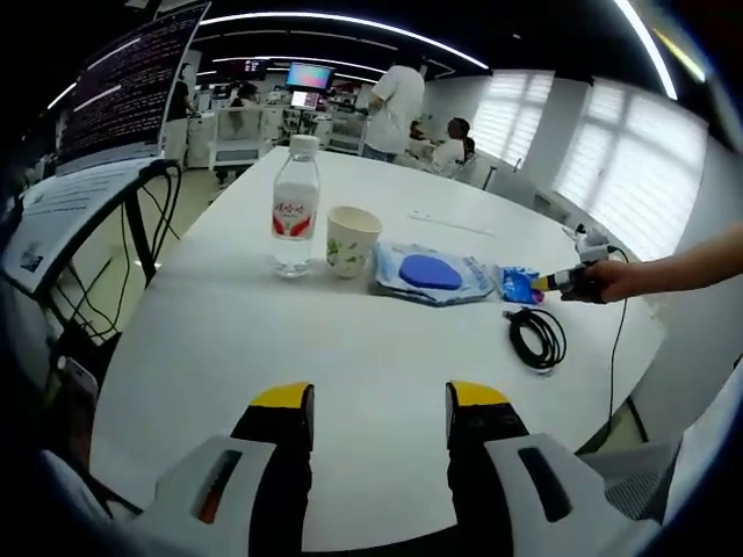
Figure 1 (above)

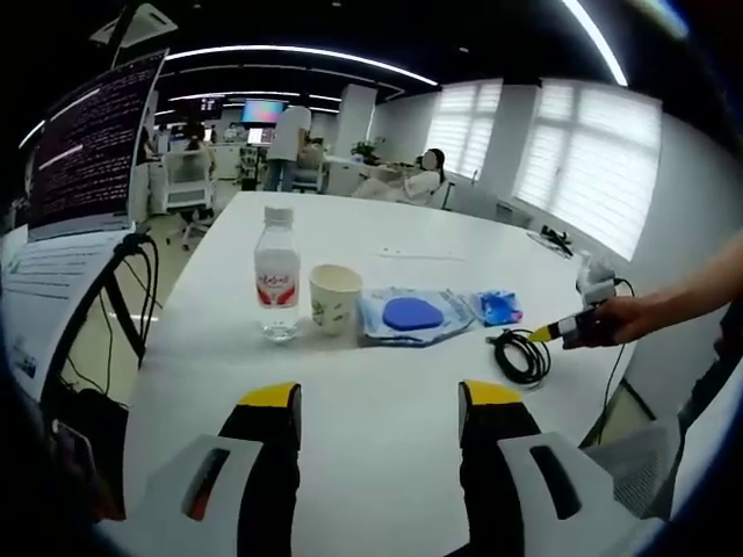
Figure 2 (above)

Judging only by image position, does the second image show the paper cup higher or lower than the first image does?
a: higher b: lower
b: lower
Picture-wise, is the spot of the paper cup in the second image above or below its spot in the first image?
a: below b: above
a: below
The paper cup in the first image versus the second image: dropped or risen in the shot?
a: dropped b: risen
b: risen
